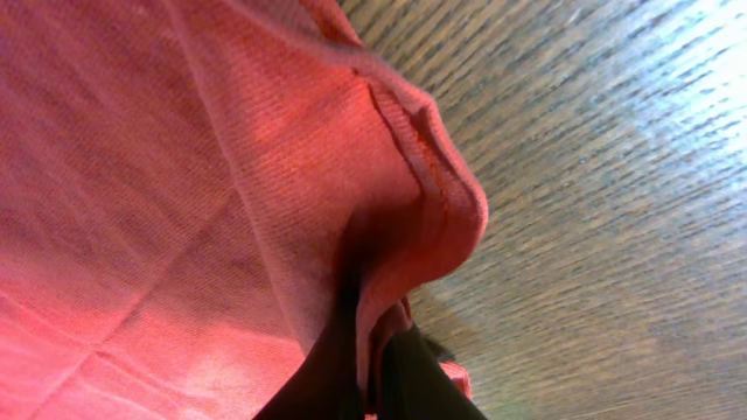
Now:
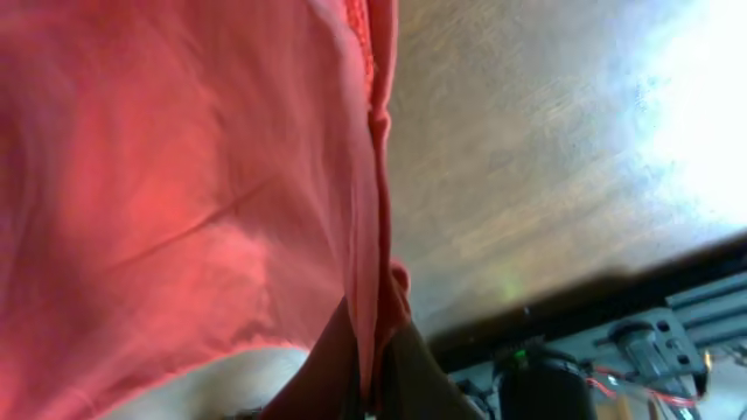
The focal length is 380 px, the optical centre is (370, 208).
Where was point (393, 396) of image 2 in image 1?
on the gripper
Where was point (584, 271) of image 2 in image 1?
out of view
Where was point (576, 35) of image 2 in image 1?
[572, 279]
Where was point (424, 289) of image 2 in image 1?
out of view
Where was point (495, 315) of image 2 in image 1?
out of view
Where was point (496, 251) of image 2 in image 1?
out of view
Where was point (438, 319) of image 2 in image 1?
out of view
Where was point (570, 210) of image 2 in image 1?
out of view
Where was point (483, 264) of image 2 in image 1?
out of view
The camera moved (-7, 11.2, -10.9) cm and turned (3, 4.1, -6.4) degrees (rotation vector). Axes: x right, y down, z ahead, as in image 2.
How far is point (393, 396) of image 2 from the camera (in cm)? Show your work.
Same point in image 1: it moves with the camera, so can't triangulate
Depth ≈ 5.4 cm
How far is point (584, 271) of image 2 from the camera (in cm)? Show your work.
Same point in image 1: out of view, so can't triangulate
Depth ≈ 26.2 cm
